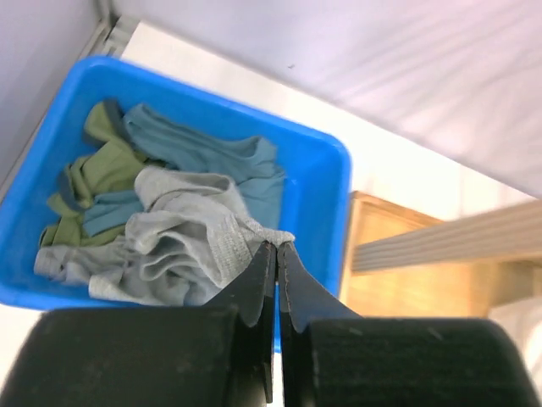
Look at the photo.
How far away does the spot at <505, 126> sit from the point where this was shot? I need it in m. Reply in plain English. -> The depth of the spot at <505, 126> is 0.622 metres.
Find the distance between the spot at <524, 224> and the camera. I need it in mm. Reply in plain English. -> The spot at <524, 224> has a depth from the camera of 279 millimetres.
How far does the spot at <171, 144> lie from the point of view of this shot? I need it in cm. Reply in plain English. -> The spot at <171, 144> has a depth from the camera of 48.9 centimetres.
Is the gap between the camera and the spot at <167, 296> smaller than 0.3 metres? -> Nope.
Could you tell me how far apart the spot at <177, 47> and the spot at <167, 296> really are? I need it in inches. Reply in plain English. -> The distance separating the spot at <177, 47> and the spot at <167, 296> is roughly 17.5 inches.
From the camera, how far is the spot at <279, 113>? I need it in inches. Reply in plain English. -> From where the picture was taken, the spot at <279, 113> is about 24.6 inches away.
